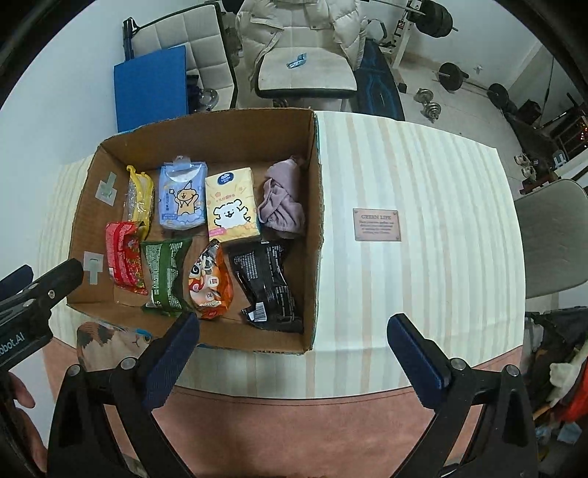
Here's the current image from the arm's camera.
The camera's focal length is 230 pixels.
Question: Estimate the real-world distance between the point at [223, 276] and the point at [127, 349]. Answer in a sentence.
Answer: The real-world distance between the point at [223, 276] and the point at [127, 349] is approximately 238 mm.

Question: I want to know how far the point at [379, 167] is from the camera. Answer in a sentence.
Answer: From the lens, the point at [379, 167] is about 333 mm away.

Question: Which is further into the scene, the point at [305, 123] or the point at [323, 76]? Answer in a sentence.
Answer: Measured from the camera, the farther of the point at [305, 123] and the point at [323, 76] is the point at [323, 76].

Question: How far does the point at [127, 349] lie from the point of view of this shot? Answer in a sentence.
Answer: The point at [127, 349] lies at roughly 278 mm from the camera.

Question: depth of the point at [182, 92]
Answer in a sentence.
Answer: From the viewpoint of this photo, the point at [182, 92] is 583 mm away.

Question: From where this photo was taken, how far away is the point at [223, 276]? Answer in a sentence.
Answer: Looking through the camera, the point at [223, 276] is about 263 mm away.

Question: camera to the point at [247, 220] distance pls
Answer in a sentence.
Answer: The z-distance from the camera to the point at [247, 220] is 261 mm.

